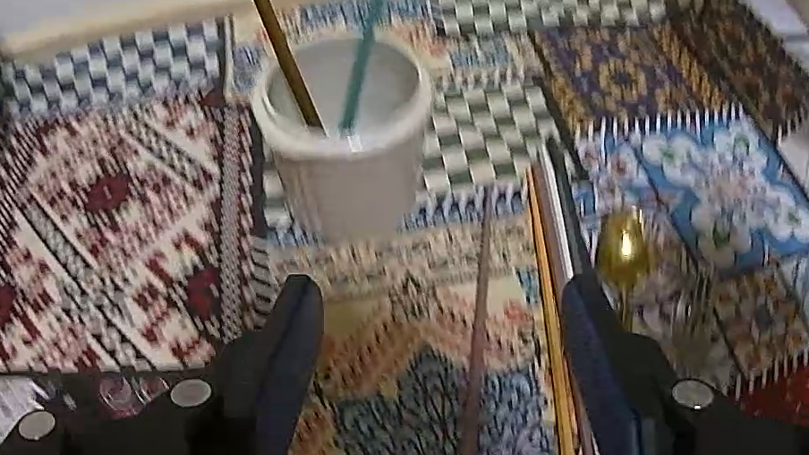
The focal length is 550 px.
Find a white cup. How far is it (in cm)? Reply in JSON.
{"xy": [350, 184], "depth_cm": 26.8}
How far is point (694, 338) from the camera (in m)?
0.284
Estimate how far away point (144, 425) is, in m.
0.066
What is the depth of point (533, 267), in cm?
31.2
